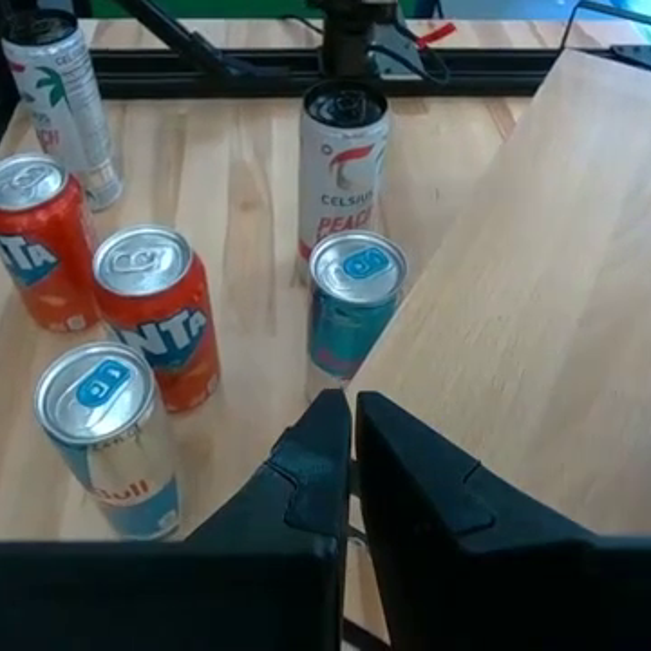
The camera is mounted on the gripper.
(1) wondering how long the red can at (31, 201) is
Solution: 12.4 cm
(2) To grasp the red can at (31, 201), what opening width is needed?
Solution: 5.7 cm
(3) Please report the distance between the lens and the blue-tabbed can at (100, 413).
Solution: 25.3 cm
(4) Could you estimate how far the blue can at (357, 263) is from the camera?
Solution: 31.3 cm
